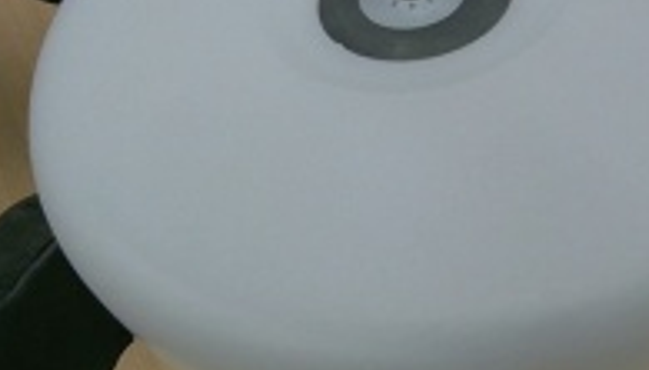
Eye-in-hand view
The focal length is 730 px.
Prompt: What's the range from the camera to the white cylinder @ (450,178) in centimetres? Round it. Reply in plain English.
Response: It's 5 cm away.

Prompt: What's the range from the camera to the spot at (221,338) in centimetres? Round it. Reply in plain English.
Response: It's 5 cm away.

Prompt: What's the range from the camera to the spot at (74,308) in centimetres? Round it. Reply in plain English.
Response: It's 8 cm away.

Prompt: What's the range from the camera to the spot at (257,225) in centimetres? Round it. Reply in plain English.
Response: It's 5 cm away.

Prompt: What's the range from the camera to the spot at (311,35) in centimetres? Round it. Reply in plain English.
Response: It's 6 cm away.

